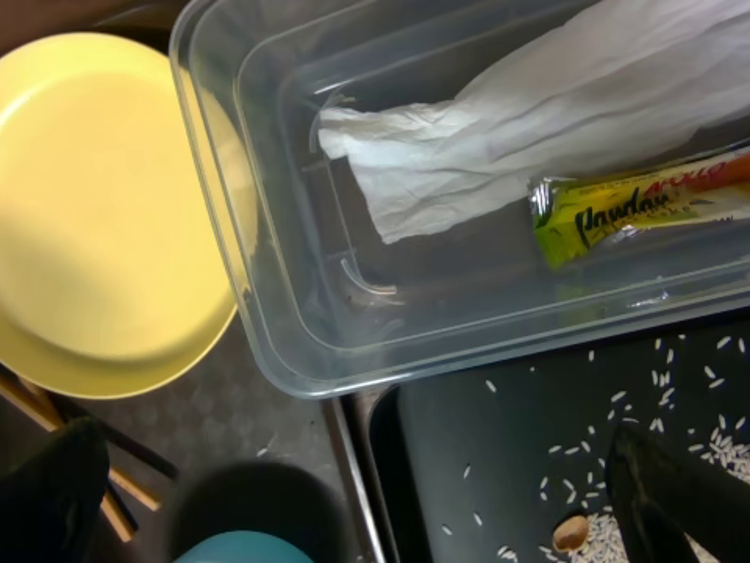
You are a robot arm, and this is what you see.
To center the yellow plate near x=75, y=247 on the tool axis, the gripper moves 154 millimetres to the left and 29 millimetres down.
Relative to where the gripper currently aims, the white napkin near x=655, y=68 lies 126 millimetres to the right and 64 millimetres up.
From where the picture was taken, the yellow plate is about 280 millimetres away.
